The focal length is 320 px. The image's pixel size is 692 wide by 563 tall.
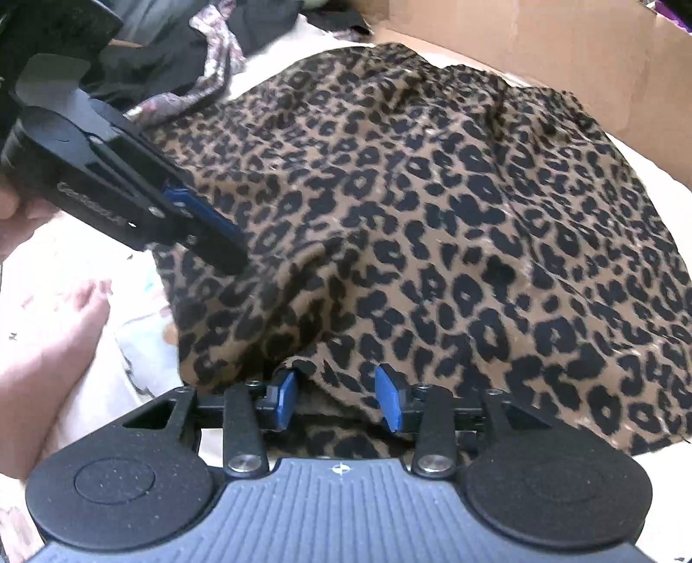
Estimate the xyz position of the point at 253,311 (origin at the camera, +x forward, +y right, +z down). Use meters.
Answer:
(0.168, -0.052, 0.008)

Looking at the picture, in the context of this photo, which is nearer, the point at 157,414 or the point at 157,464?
the point at 157,464

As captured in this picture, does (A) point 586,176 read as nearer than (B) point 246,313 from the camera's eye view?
No

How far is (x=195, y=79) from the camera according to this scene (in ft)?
1.100

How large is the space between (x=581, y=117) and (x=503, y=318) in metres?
0.292

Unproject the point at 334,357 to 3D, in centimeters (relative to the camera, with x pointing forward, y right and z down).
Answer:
(17.9, -0.9, 3.4)

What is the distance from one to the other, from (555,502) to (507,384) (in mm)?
134

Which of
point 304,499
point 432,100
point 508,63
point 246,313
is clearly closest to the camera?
point 304,499

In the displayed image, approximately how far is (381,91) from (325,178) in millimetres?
130

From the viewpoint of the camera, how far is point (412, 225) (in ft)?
0.683

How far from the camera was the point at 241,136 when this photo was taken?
0.292 meters

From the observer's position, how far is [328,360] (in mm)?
177

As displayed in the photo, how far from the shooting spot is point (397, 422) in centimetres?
8.9

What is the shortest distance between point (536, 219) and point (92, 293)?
0.380m

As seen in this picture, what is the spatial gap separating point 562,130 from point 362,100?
0.212m

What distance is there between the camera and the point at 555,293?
0.561ft

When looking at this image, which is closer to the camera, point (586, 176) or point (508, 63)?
point (586, 176)

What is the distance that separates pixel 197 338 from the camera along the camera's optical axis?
0.542 ft

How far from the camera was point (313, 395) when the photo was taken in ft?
0.556

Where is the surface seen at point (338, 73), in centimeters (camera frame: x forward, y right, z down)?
(32.1, -1.3, -27.2)

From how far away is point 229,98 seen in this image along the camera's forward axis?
0.358 meters

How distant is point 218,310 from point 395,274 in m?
0.111

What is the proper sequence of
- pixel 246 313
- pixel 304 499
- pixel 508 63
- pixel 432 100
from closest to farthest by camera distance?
pixel 304 499 → pixel 246 313 → pixel 432 100 → pixel 508 63
